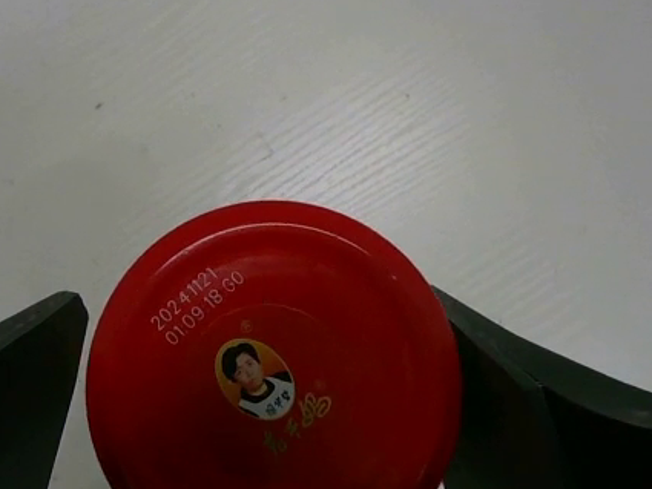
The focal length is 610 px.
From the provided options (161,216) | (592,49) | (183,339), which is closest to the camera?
(183,339)

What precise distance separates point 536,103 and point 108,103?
0.585 ft

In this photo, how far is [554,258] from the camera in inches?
9.89

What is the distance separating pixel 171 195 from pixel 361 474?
164 millimetres

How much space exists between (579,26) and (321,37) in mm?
110

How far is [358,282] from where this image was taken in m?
0.108

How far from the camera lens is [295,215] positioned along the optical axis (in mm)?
110

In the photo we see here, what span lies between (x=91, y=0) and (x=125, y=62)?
3.2cm

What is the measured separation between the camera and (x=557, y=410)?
0.259 feet

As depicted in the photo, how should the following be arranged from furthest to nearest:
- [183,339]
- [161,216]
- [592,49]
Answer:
[592,49], [161,216], [183,339]

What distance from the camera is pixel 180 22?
24.9 cm

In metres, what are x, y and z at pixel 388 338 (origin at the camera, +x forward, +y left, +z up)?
(0.107, -0.011, -0.016)

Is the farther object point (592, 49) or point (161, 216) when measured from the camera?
point (592, 49)

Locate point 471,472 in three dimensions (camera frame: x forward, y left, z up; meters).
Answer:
(0.112, -0.026, -0.041)

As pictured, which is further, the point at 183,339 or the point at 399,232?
the point at 399,232

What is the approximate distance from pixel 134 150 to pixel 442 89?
13.1 centimetres

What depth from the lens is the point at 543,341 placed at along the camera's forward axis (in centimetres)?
24.7

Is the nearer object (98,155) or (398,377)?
(398,377)

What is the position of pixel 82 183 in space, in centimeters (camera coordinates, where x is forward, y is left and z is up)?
(23.8, 10.0, 2.5)

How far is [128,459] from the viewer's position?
10.1cm

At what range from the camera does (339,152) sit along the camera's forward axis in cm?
24.9

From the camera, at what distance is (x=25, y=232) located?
0.234 metres

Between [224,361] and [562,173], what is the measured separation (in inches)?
7.69
